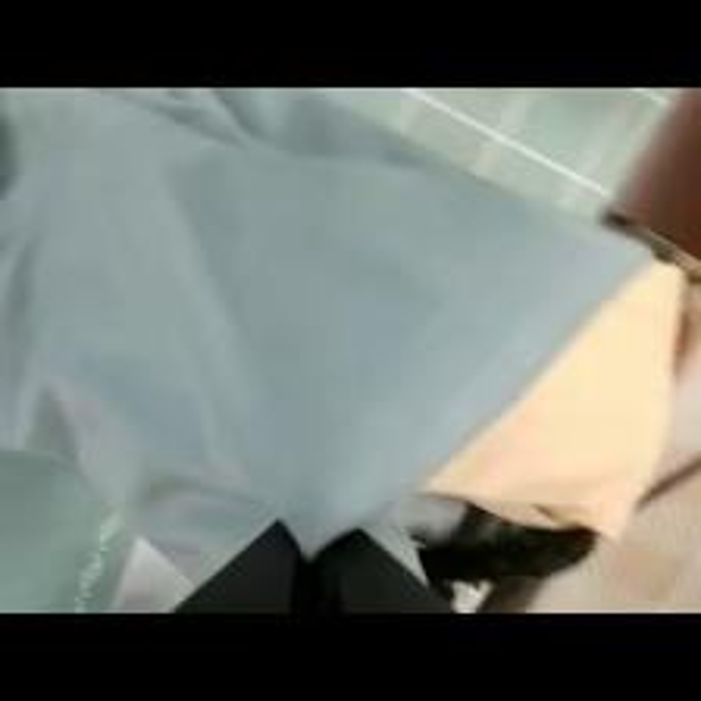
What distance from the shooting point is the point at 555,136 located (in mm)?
407

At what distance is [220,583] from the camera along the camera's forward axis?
0.143 metres

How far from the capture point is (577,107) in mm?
404
